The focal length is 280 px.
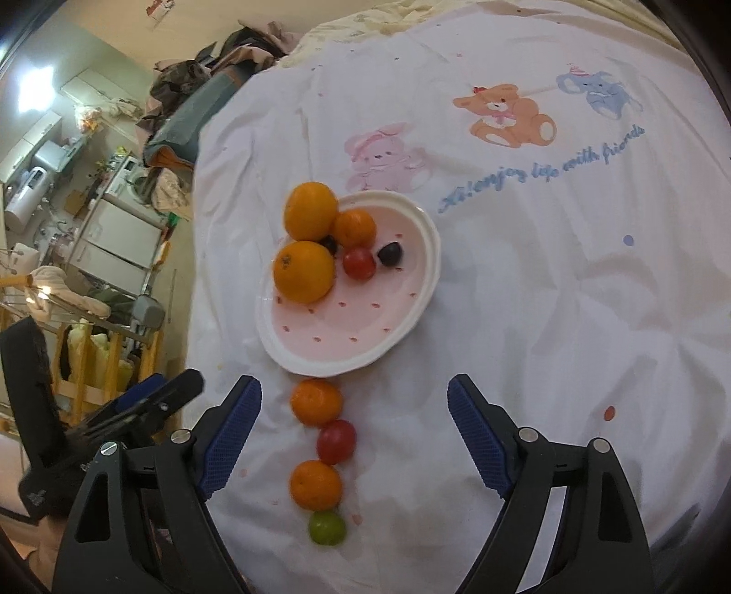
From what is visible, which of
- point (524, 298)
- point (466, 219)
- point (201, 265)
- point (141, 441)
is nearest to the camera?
point (141, 441)

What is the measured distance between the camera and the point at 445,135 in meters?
0.268

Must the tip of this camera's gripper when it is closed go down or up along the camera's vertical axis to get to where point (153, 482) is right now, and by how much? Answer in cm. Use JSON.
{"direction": "down", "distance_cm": 1.8}

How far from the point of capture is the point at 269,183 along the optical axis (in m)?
0.397

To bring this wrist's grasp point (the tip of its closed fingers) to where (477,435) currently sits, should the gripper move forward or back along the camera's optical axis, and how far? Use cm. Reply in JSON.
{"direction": "back", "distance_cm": 4.6}

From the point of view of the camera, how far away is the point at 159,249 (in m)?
2.089

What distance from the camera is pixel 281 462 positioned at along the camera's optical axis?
0.225m

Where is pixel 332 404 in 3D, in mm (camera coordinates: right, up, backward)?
(-18, -81, -218)

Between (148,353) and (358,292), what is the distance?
1476 millimetres

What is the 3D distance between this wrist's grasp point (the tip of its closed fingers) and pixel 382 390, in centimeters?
9.7

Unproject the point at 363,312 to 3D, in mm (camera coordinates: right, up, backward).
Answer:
(8, -8, -257)

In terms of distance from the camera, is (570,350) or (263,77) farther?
(263,77)

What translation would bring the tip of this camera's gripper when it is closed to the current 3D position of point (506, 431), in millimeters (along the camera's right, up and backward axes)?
(48, -4, 55)

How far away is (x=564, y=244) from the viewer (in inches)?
6.91

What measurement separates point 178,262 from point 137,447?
2.059 metres

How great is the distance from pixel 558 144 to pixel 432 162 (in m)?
0.143

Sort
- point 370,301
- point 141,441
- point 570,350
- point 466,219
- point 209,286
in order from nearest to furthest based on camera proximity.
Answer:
point 141,441, point 570,350, point 466,219, point 370,301, point 209,286

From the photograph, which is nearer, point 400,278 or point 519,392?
point 519,392

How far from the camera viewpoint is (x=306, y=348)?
0.259 meters

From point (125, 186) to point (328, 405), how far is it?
2882mm

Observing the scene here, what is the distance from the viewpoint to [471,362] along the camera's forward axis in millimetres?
187

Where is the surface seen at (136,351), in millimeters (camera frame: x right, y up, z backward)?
(-1658, -360, -1648)

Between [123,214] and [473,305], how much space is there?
2842mm

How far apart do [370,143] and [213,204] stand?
0.973ft

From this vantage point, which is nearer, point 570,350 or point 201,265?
point 570,350

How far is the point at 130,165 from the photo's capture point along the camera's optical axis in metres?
1.849

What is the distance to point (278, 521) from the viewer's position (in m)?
0.193
